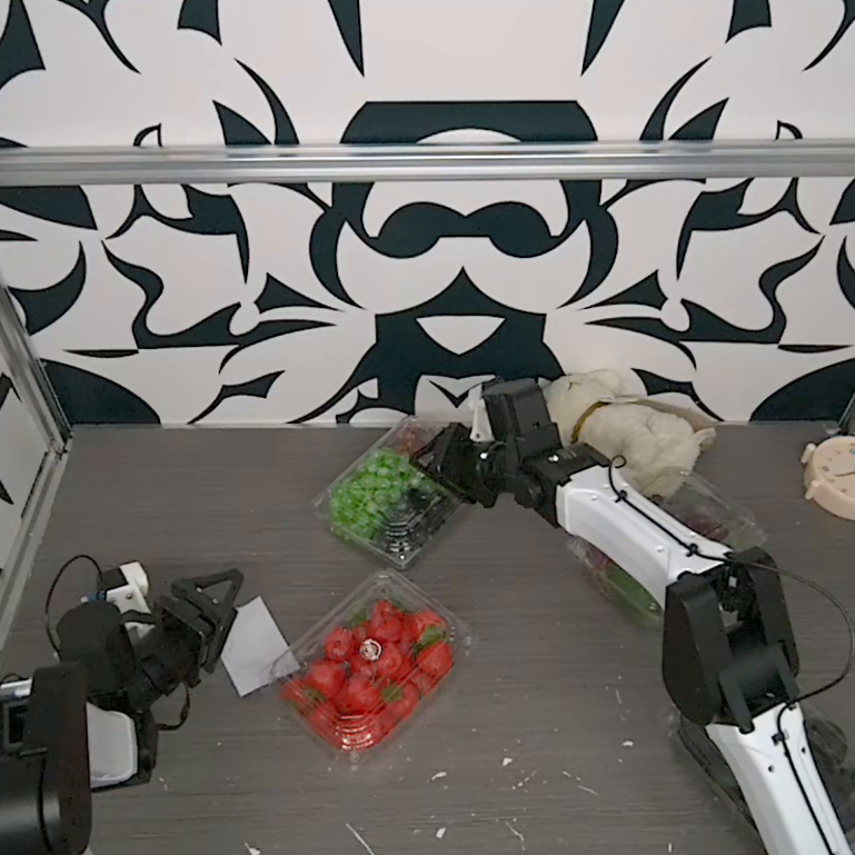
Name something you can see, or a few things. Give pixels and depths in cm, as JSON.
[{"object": "strawberry clamshell box", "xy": [388, 658], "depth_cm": 90.7}]
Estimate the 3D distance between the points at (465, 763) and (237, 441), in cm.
59.3
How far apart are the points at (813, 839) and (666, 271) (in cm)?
70.7
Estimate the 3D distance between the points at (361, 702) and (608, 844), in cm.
29.1
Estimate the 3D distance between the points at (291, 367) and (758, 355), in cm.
65.6
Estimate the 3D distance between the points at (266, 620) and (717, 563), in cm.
55.3
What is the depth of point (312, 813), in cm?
88.0
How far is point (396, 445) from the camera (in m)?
1.12
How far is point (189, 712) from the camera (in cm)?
84.7
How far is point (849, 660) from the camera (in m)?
0.63
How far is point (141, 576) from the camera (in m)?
0.90
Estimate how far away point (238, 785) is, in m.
0.90
